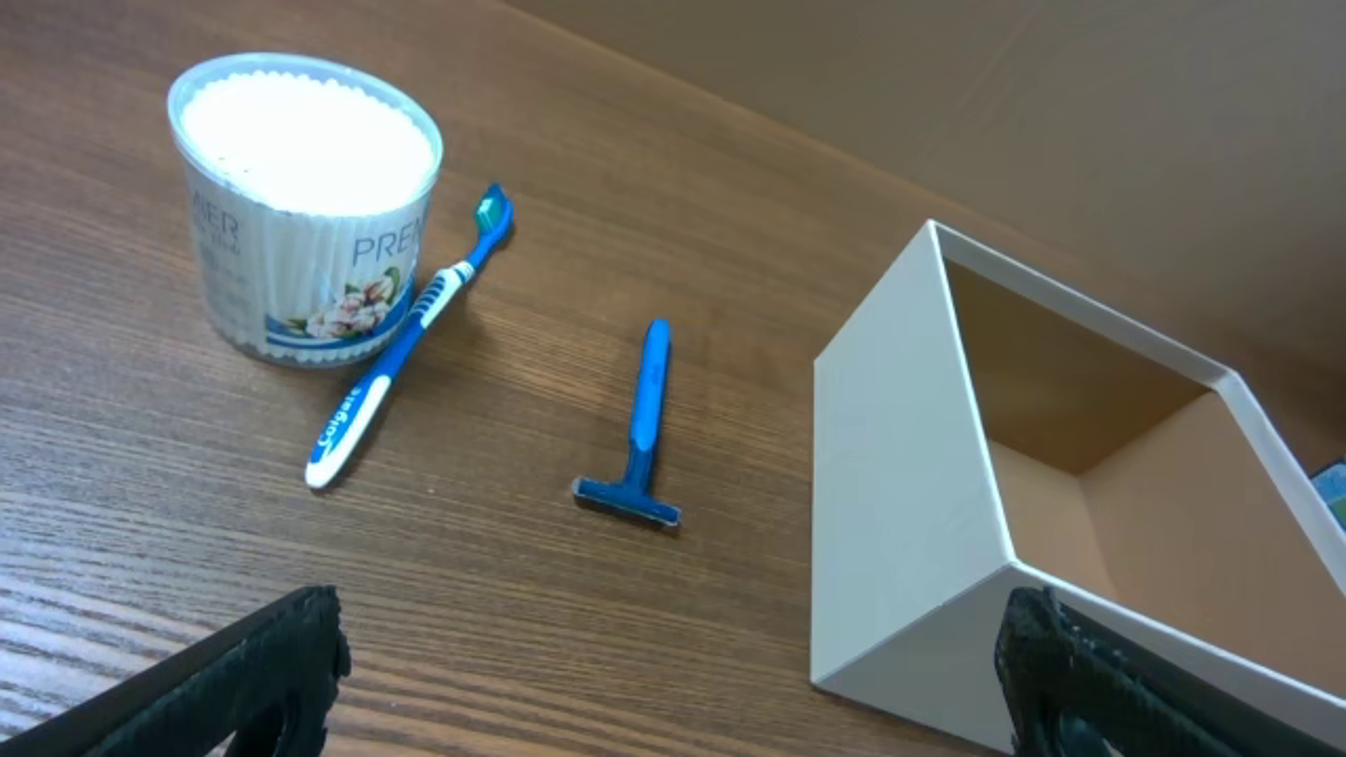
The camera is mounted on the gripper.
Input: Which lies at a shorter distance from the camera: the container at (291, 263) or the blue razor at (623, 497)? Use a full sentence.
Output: The container at (291, 263) and the blue razor at (623, 497) differ in depth, and the closer of them is the container.
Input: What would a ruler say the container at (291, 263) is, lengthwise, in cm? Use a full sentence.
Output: The longest visible dimension of the container at (291, 263) is 10.8 centimeters.
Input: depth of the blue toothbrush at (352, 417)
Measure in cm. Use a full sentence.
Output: Looking through the camera, the blue toothbrush at (352, 417) is about 24.1 centimeters away.
